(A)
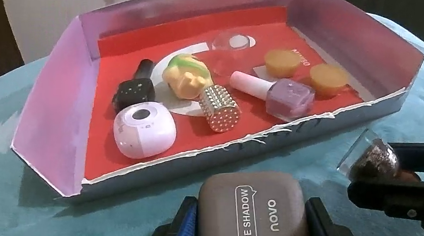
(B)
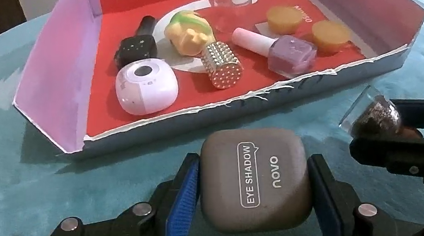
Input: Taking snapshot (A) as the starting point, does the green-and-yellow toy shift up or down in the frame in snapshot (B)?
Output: Up.
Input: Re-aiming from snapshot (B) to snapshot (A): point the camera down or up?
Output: Up.
